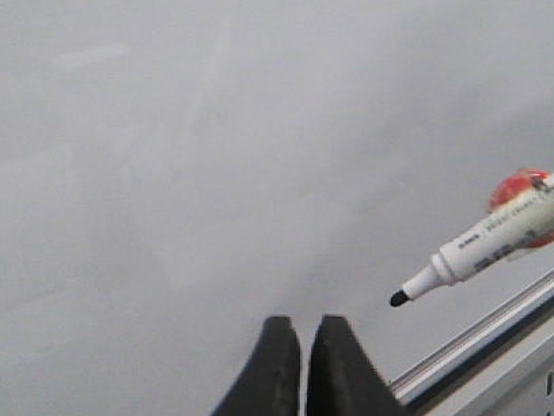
Answer this for the image: the point at (486,313) closer to the camera than the point at (323,201)? Return JSON.
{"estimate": false}
closer to camera: the point at (35,246) or the point at (126,378)? Return JSON.
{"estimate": "point at (35,246)"}
For the point at (531,362) and the point at (345,359), how much farther from the camera is the first? [mm] Return JSON.
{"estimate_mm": 398}
What is the true 3D distance from the point at (345,359) to the point at (323,201)? [mm] Return JSON.
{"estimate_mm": 230}
